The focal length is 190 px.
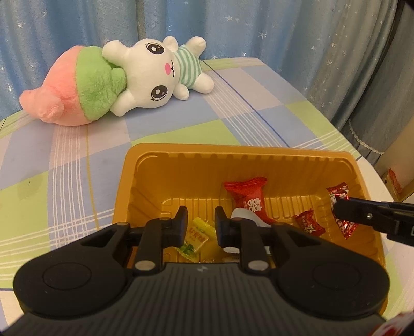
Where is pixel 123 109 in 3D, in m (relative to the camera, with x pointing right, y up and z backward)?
(-0.128, 0.090, -0.287)

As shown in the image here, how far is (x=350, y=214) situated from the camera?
0.421 ft

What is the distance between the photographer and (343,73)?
2.558ft

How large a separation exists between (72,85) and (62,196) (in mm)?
157

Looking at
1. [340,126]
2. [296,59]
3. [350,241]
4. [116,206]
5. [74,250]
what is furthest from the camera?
[340,126]

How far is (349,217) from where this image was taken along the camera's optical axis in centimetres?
12.9

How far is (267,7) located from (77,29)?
1.964 feet

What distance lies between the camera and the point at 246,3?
0.386 meters

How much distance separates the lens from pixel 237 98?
0.355 metres

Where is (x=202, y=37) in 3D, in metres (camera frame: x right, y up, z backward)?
(0.001, 0.370, -0.473)

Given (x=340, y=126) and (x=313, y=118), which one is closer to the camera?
(x=313, y=118)

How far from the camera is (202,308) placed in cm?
4.2

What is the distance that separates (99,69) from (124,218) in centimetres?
22.2

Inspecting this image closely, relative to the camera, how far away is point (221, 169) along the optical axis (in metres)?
0.196

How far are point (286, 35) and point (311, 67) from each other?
0.163 m

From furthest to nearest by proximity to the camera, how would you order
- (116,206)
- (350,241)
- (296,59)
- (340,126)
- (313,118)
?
(340,126) > (296,59) > (313,118) > (350,241) > (116,206)

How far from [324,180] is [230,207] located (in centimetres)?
13.2

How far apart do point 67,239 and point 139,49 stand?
28.6cm

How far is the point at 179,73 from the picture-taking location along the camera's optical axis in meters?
0.303

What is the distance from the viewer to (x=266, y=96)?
367 mm

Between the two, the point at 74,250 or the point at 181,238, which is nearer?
the point at 74,250

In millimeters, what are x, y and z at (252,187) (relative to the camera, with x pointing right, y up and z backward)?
(53, -24, -199)

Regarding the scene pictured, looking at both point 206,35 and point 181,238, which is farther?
point 206,35
